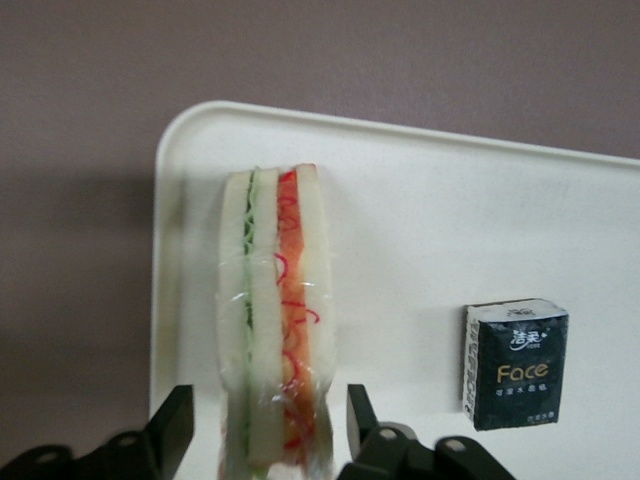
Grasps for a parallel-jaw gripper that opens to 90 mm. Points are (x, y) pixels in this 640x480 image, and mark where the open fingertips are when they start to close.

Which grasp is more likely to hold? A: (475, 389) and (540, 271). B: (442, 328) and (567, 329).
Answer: B

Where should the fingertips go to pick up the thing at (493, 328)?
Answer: [[438, 350], [566, 356]]

